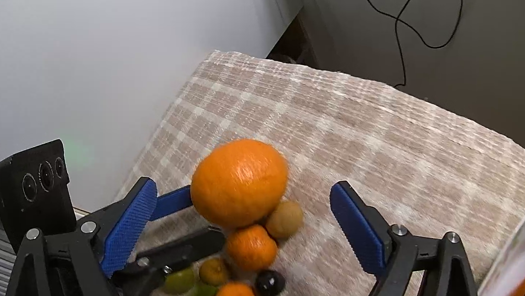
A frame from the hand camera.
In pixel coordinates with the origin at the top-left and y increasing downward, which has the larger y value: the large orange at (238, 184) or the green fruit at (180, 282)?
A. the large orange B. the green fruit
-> B.
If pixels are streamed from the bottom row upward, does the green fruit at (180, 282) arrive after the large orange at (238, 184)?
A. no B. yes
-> A.
